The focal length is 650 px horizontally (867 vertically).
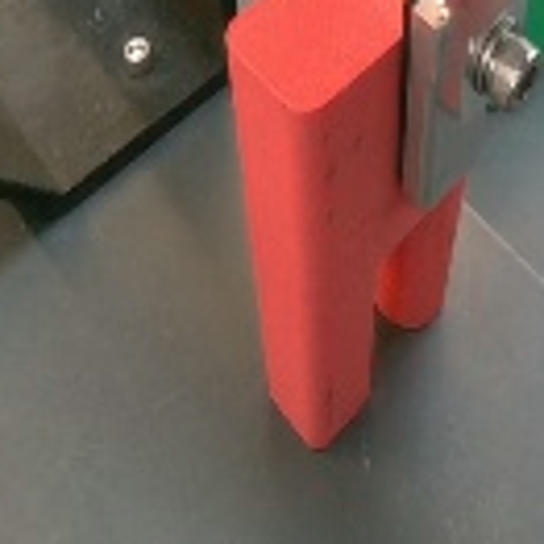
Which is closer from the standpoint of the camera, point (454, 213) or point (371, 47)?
point (371, 47)

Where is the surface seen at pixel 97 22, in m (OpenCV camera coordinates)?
(-0.067, -0.073, 0.261)

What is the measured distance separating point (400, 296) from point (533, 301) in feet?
0.154

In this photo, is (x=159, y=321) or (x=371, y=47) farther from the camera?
(x=159, y=321)

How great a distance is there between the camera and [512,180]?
0.738ft

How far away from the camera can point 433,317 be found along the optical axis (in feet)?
0.665

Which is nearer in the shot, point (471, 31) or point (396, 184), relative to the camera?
point (471, 31)

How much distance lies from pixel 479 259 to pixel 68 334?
13.3cm

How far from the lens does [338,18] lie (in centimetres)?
12.1

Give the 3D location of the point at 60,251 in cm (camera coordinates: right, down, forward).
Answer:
(-6.9, -0.5, 22.4)

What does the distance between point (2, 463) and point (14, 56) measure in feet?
0.394

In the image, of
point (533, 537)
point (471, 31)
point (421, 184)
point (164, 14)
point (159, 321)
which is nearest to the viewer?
point (471, 31)

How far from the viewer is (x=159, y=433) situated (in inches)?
7.63

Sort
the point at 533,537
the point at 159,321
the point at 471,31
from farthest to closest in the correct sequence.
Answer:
the point at 159,321 > the point at 533,537 > the point at 471,31

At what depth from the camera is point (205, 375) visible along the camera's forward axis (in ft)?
0.659

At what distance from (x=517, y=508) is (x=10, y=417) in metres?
0.147

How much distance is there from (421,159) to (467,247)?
0.304 feet

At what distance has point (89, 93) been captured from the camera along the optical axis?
244 mm

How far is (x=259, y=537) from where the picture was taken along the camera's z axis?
179 mm

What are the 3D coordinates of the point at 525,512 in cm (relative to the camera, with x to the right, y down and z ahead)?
(7.1, 5.1, 17.5)

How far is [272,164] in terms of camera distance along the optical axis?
0.415 ft

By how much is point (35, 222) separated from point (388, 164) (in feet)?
0.460

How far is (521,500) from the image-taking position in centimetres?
17.6
